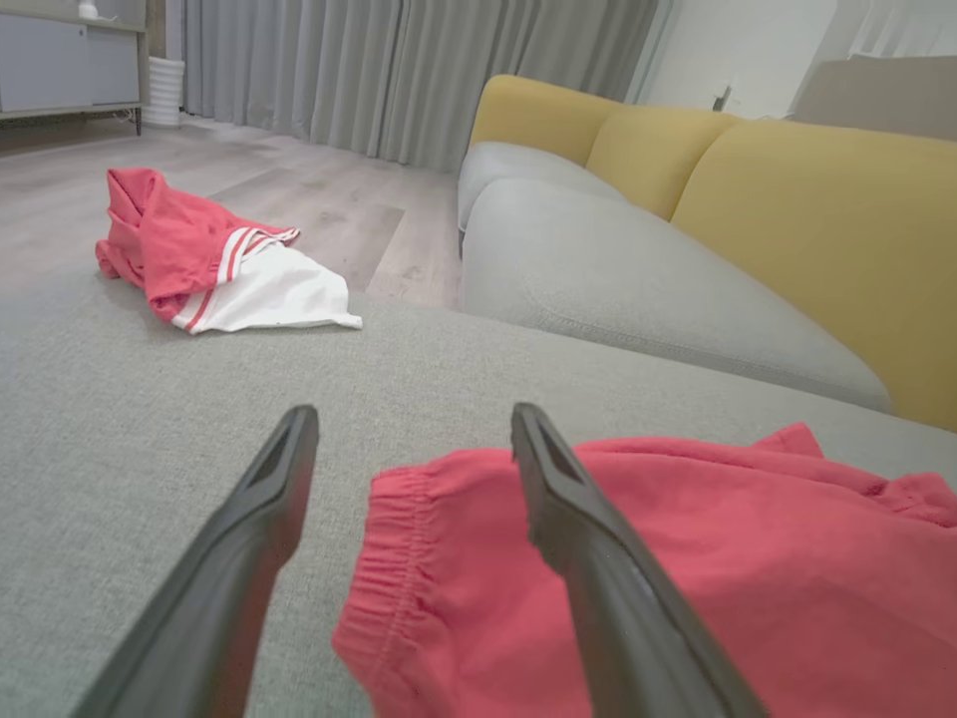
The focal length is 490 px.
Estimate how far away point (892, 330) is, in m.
0.72
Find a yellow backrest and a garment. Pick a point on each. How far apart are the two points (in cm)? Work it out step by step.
Yellow backrest: at (887, 225), depth ≈ 76.8 cm
Garment: at (223, 277), depth ≈ 34.1 cm
Gap in the image plane ≈ 93.3 cm
Depth gap = 76.8 - 34.1 = 42.7 cm
Distance = √(gap in the image plane² + depth gap²) = √(93.3² + 42.7²) = 102.6 cm
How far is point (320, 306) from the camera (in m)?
0.37
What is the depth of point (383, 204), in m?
2.31
